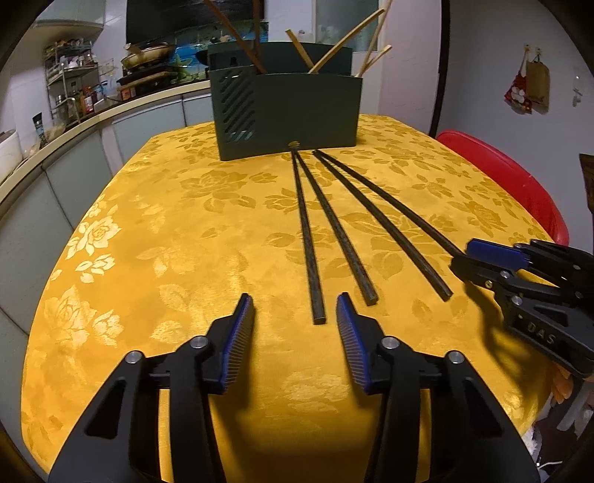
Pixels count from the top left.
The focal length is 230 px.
1. How far off is the surface at column 169, row 319 from the surface at column 430, row 158? (Unit: millimeters) Reply in plain English.
I'd say 416 millimeters.
2. Quick one: depth of the surface at column 169, row 319? (Unit: millimeters) Reply in plain English.
Roughly 118 millimeters.
3. Identify the one closer to the camera: the surface at column 430, row 158 or the surface at column 257, row 368. Reply in plain English.
The nearer one is the surface at column 257, row 368.
4. Which is closest to the camera between the surface at column 329, row 387 and the surface at column 201, row 64? Reply in plain English.
The surface at column 329, row 387, it seems.
5. How far from the camera would you say the surface at column 134, row 93 is? (Unit: millimeters) Reply in plain English.
Estimated at 845 millimeters.
6. What's the depth to the surface at column 408, row 145? (Unit: millimeters) Reply in plain English.
Close to 356 millimeters.
